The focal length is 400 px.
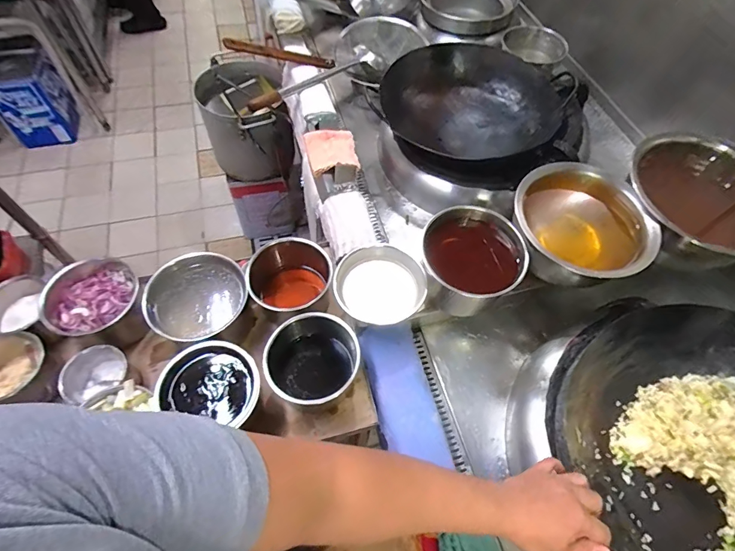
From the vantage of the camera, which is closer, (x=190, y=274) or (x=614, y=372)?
(x=614, y=372)

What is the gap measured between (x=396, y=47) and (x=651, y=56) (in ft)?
2.258

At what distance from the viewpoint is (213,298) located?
744 mm

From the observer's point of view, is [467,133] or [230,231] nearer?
[467,133]

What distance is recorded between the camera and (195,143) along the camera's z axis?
2095mm

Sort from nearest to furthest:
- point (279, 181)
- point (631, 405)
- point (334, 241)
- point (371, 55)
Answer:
point (631, 405) → point (334, 241) → point (371, 55) → point (279, 181)

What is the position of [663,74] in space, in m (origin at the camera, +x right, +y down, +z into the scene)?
(0.768, -0.522, 1.035)

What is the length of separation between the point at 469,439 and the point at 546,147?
2.149ft

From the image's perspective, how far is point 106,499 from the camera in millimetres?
194

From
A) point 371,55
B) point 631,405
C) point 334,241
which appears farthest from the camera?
point 371,55

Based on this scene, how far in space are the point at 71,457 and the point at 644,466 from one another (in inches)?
28.85

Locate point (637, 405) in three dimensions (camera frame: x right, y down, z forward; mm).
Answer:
(441, 212, 646)

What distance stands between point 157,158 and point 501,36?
1.755 metres

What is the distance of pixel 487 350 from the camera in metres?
0.818

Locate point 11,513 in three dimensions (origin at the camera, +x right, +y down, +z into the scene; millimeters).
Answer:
(-138, 92, 156)

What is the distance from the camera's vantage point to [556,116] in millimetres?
937

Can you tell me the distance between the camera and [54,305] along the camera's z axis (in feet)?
2.451

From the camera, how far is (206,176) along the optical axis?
2048 mm

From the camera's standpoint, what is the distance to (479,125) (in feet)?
3.451

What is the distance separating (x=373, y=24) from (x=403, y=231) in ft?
2.283

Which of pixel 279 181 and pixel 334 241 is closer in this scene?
pixel 334 241

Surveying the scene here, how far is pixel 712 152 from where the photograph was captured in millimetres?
808

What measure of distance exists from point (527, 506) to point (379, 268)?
0.451 meters
